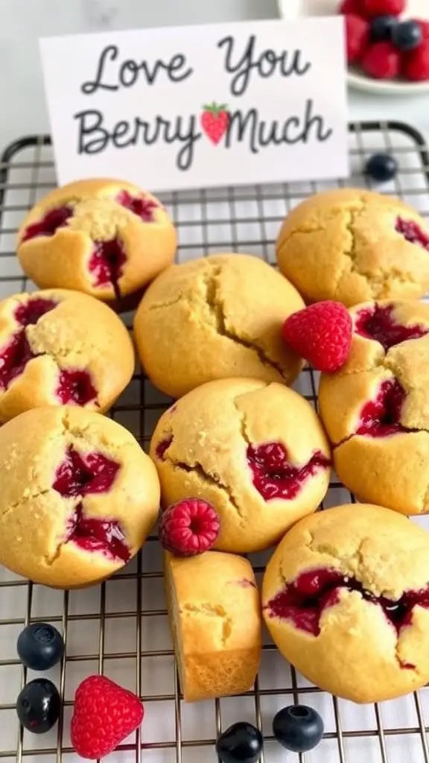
<question>Would a ruler show the muffin seen at (243, 458) as wider than 12 cm?</question>
<answer>no</answer>
<question>Estimate the camera's range to the white card sign seen at (201, 103). Measure in cm. Leave out the unit.</question>
<answer>54.3</answer>
<question>I'm about to grab the fresh raspberry seen at (320, 334). How wide is it? Measure in cm. Leave out the unit.</question>
<answer>2.4</answer>
<question>Could you tell me the width of the blueberry seen at (39, 705)? Measure in cm. Leave out the unit.</question>
<answer>1.5</answer>
